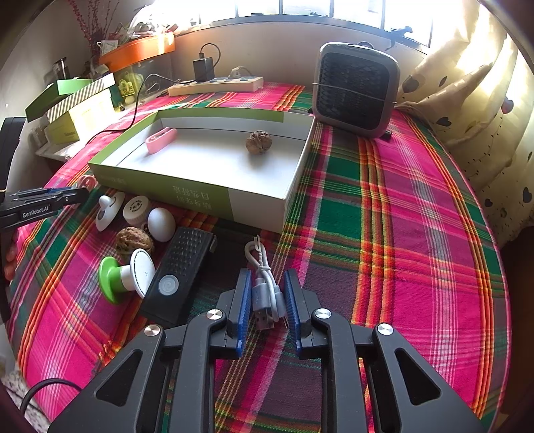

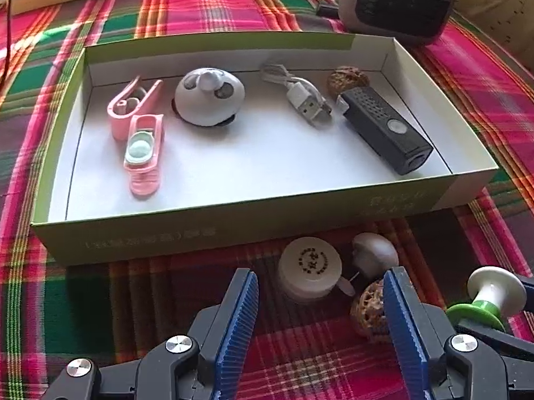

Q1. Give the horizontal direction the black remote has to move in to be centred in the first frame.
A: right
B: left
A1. A

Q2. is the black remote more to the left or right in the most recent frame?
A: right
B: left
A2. A

